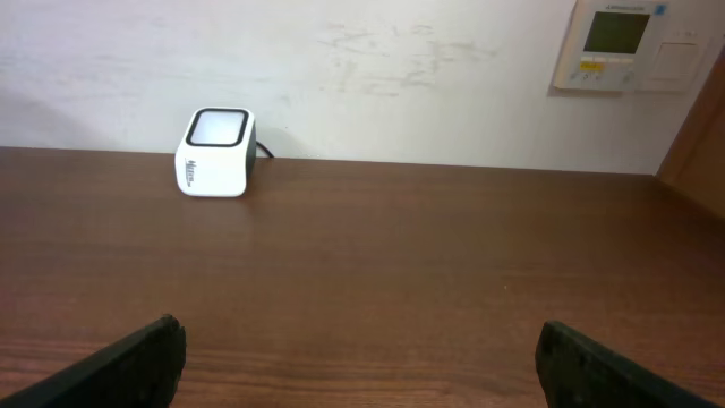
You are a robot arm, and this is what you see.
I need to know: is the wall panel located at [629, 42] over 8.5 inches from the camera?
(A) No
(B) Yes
(B)
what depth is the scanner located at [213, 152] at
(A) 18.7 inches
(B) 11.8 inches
(A)
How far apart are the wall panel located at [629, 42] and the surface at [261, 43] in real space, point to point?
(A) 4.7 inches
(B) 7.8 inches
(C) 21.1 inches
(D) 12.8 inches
(C)
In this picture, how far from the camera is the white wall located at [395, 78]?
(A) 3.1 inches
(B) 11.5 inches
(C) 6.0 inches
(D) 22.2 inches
(D)
